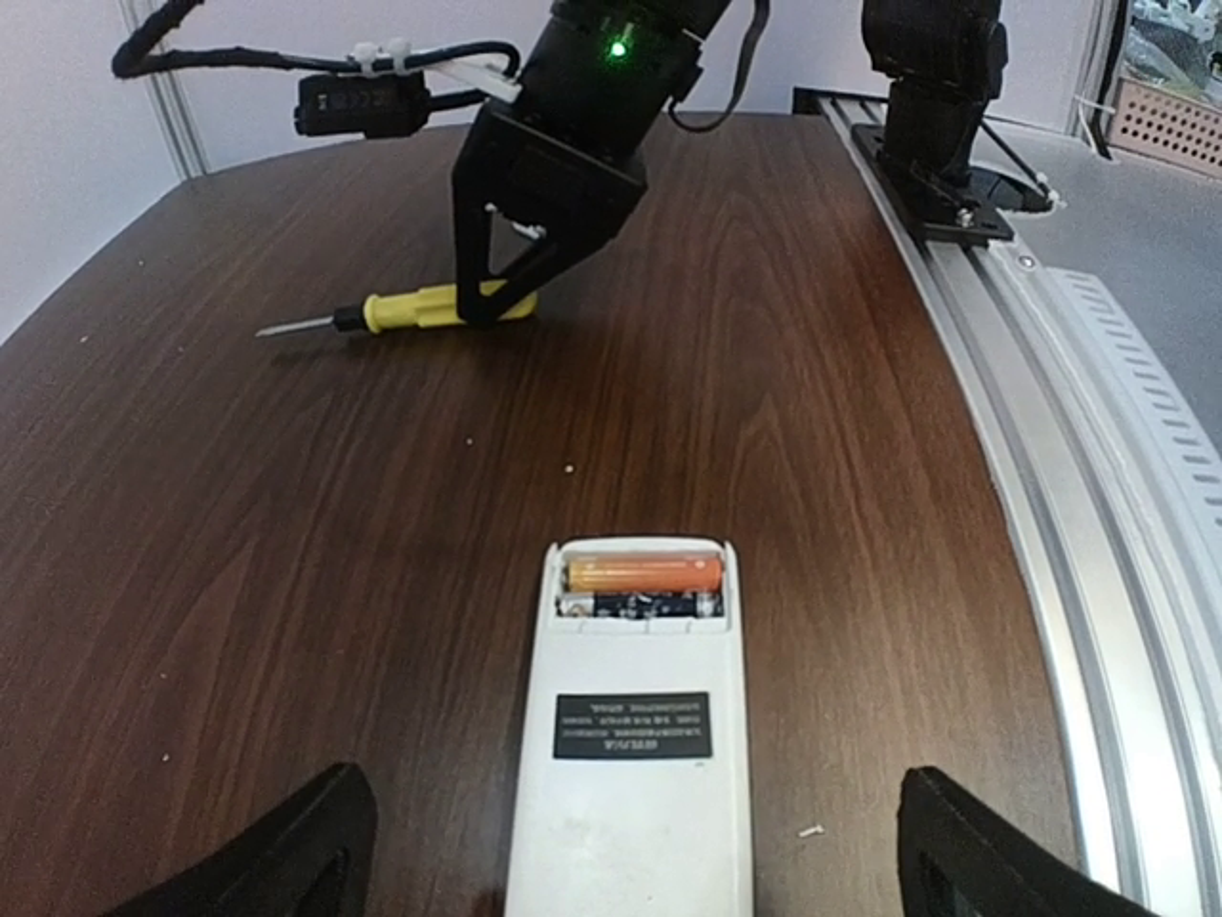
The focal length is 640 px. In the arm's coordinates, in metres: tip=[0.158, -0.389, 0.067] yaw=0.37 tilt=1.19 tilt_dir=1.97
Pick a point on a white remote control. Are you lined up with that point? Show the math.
White remote control: pixel (631, 765)
Where the gripper would land if lowered straight down: (648, 855)
Gap right in the image ≈ -0.004 m
Gap up in the image ≈ 0.021 m
Image right, in the arm's axes = (cos(yaw), sin(yaw)) = (cos(0.37), sin(0.37)) = (0.932, 0.362)
Image up, in the arm's axes = (-sin(yaw), cos(yaw)) = (-0.362, 0.932)
Move = gap right × image right + gap up × image up = -0.004 × (0.932, 0.362) + 0.021 × (-0.362, 0.932) = (-0.011, 0.018) m
Goal = tip + move = (0.158, -0.389) + (-0.011, 0.018) = (0.147, -0.371) m
Distance to move = √((-0.011)² + 0.018²) = 0.021 m
Lined up (within 0.02 m)? 0.021 ≥ 0.02, so no
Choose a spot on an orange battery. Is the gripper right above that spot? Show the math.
Orange battery: pixel (642, 572)
Where the gripper would land if lowered straight down: (648, 855)
Gap right in the image ≈ -0.001 m
Gap up in the image ≈ 0.078 m
Image right, in the arm's axes = (cos(yaw), sin(yaw)) = (cos(0.37), sin(0.37)) = (0.932, 0.362)
Image up, in the arm's axes = (-sin(yaw), cos(yaw)) = (-0.362, 0.932)
Move = gap right × image right + gap up × image up = -0.001 × (0.932, 0.362) + 0.078 × (-0.362, 0.932) = (-0.029, 0.072) m
Goal = tip + move = (0.158, -0.389) + (-0.029, 0.072) = (0.129, -0.317) m
Distance to move = √((-0.029)² + 0.072²) = 0.078 m
Lined up (within 0.02 m)? 0.078 ≥ 0.02, so no
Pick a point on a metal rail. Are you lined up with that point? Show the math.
Metal rail: pixel (1089, 478)
Where the gripper would land if lowered straight down: (648, 855)
Gap right in the image ≈ 0.173 m
Gap up in the image ≈ 0.116 m
Image right, in the arm's axes = (cos(yaw), sin(yaw)) = (cos(0.37), sin(0.37)) = (0.932, 0.362)
Image up, in the arm's axes = (-sin(yaw), cos(yaw)) = (-0.362, 0.932)
Move = gap right × image right + gap up × image up = 0.173 × (0.932, 0.362) + 0.116 × (-0.362, 0.932) = (0.119, 0.171) m
Goal = tip + move = (0.158, -0.389) + (0.119, 0.171) = (0.277, -0.218) m
Distance to move = √(0.119² + 0.171²) = 0.208 m
Lined up (within 0.02 m)? 0.208 ≥ 0.02, so no
